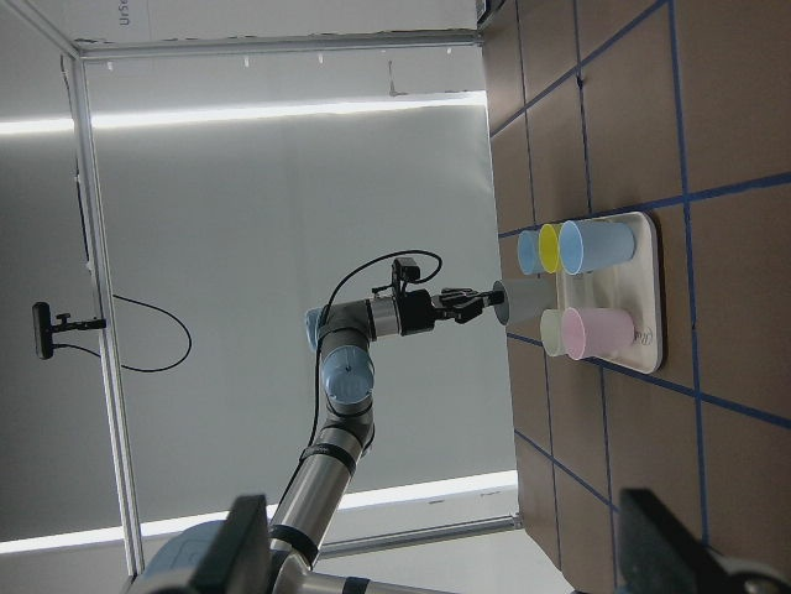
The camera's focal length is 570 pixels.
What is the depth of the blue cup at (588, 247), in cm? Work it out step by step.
True size ≈ 9.9 cm
Opposite edges: (560, 247), (634, 247)
Size in pixels = 634 − 560 = 74 px
Depth = focal length × true size / size in pixels = 570 × 9.9 / 74 = 76.3 cm
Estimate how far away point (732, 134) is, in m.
0.600
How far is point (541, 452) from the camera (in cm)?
124.5
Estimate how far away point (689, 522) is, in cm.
74.4
